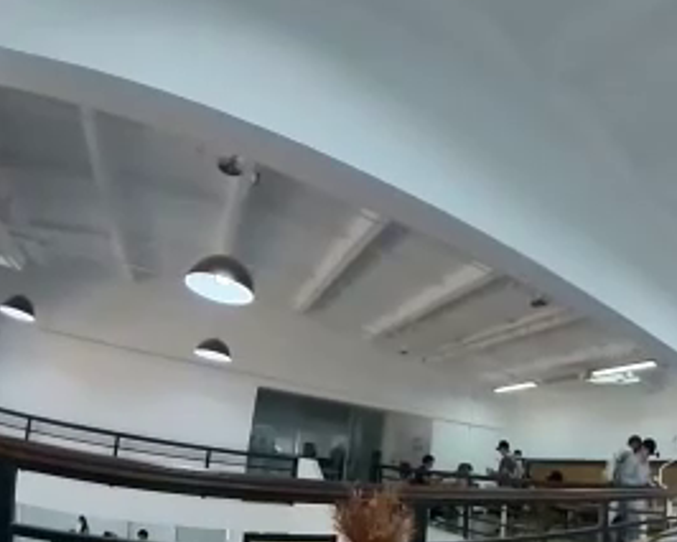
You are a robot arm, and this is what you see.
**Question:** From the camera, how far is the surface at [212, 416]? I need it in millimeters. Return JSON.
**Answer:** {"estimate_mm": 5330}

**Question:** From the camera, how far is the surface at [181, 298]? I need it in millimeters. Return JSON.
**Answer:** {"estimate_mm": 5782}

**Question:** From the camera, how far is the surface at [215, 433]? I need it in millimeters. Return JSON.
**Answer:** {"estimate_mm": 5238}

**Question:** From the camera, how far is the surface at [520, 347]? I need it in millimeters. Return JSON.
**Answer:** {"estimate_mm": 5281}

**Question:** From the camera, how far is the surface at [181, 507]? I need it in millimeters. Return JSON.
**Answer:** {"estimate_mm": 4954}

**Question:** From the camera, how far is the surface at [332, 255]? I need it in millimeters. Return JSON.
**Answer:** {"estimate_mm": 4867}

